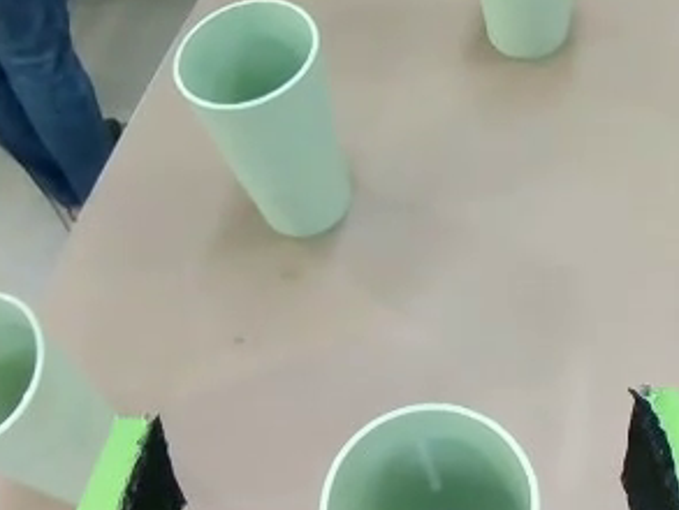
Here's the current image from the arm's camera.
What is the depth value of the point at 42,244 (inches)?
around 73.4 in
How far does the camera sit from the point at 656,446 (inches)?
around 4.8 in
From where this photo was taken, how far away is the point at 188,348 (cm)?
around 57.1 cm
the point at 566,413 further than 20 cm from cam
yes
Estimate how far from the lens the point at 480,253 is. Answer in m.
around 0.564 m
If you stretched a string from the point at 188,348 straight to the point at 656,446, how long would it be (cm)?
around 47.6 cm
